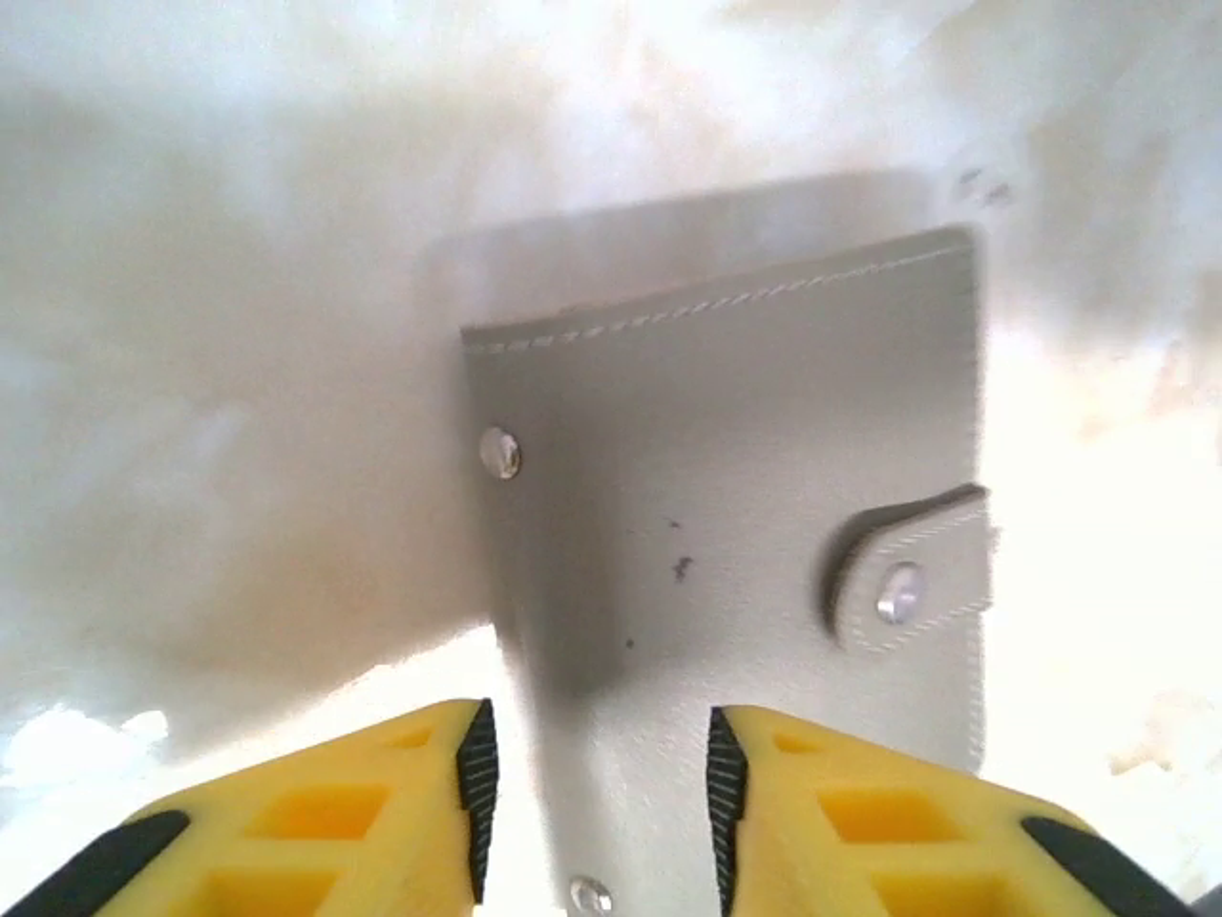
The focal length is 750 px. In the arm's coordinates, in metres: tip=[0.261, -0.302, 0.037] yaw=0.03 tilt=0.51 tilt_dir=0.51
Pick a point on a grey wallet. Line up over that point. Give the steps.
Grey wallet: at (736, 505)
Spot straight below the gripper: (564, 692)
Gap right in the image: about 0.025 m
Gap up in the image: about 0.025 m
Image right, in the arm's axes = (cos(yaw), sin(yaw)) = (cos(0.03), sin(0.03)) = (1.000, 0.030)
Image up, in the arm's axes = (-sin(yaw), cos(yaw)) = (-0.030, 1.000)
Move = gap right * image right + gap up * image up = 0.025 * (1.000, 0.030) + 0.025 * (-0.030, 1.000) = (0.024, 0.026) m
Goal = tip + move = (0.261, -0.302) + (0.024, 0.026) = (0.285, -0.276) m
Distance to move = sqrt(0.024^2 + 0.026^2) = 0.035 m
Lined up to begin with (within 0.02 m)? 0.035 >= 0.02, so no
